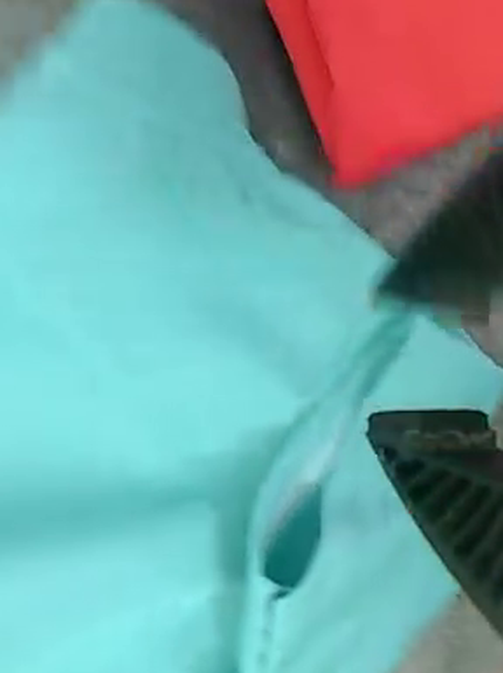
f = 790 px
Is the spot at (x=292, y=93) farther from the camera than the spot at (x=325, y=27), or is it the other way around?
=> The spot at (x=292, y=93)
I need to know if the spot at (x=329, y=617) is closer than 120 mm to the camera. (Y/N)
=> N
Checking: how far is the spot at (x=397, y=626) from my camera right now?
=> Approximately 248 mm
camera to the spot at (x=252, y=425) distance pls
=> Approximately 243 mm
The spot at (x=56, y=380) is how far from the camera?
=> Approximately 228 mm
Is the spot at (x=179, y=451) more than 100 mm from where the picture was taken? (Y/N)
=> Y
